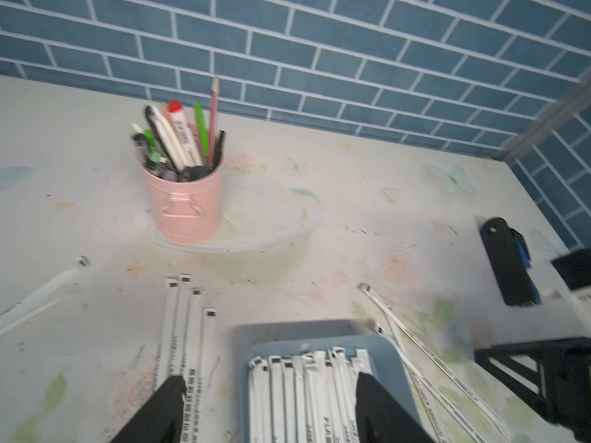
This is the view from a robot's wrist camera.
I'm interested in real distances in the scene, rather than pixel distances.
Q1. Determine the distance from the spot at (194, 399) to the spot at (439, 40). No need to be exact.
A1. roughly 0.66 metres

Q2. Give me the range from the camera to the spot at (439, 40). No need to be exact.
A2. roughly 0.51 metres

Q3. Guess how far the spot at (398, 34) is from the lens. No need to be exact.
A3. roughly 0.49 metres

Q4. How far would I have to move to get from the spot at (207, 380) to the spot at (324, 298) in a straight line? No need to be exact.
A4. roughly 0.18 metres

